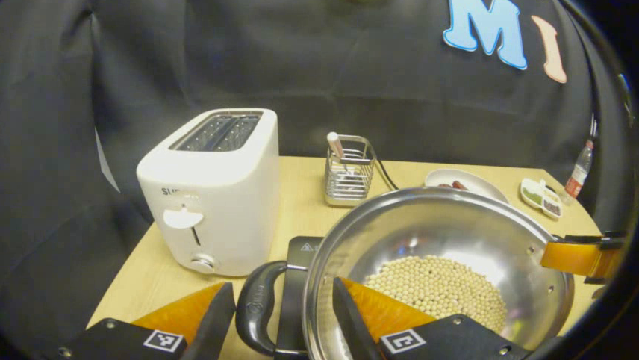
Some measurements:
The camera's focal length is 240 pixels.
Which of the point at 428,270 and the point at 410,97 is the camera farther from?
Answer:
the point at 410,97
